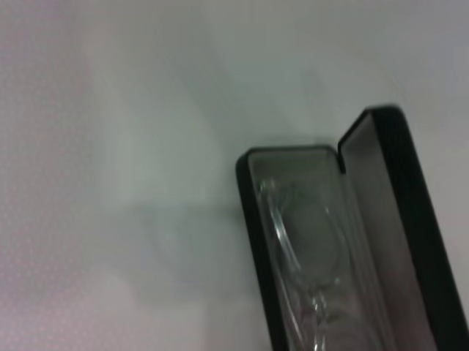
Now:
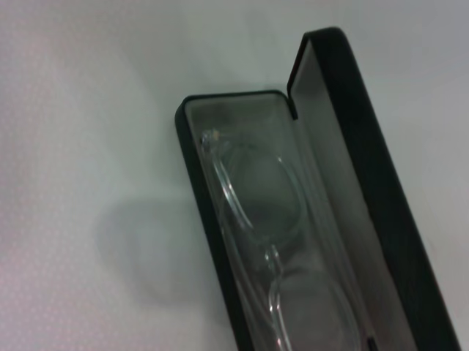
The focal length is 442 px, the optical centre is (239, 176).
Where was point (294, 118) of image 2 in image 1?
[342, 172]
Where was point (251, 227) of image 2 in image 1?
[300, 269]
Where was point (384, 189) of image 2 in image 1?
[430, 251]
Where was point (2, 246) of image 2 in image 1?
[86, 273]
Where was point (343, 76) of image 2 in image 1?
[397, 147]
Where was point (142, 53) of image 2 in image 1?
[211, 104]
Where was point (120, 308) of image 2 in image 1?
[181, 336]
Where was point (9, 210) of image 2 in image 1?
[93, 240]
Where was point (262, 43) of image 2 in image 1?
[315, 99]
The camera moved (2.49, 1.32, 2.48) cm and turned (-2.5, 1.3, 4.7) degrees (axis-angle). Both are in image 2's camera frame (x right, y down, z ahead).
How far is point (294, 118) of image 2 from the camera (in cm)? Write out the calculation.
In image 1: (342, 172)
Lens distortion: small
Corrected for the turn = (342, 172) rotated by (2.5, -1.3, -4.7) degrees = (330, 145)
Parallax in x = 330 - 294 = 36 px
Pixels from centre = 330 - 239 = 91 px
Depth = (focal length × move right - pixels from centre × move ahead) / parallax = (442 × 2.49 - 91 × 2.48) / 36 = (1100.58 - 225.68) / 36 = 874.9 / 36 = 24.3 cm
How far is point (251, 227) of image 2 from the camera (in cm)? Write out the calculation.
In image 1: (300, 269)
Lens distortion: small
Corrected for the turn = (300, 269) rotated by (2.5, -1.3, -4.7) degrees = (296, 244)
Parallax in x = 296 - 251 = 45 px
Pixels from centre = 296 - 239 = 57 px
Depth = (focal length × move right - pixels from centre × move ahead) / parallax = (442 × 2.49 - 57 × 2.48) / 45 = (1100.58 - 141.36) / 45 = 959.22 / 45 = 21.3 cm
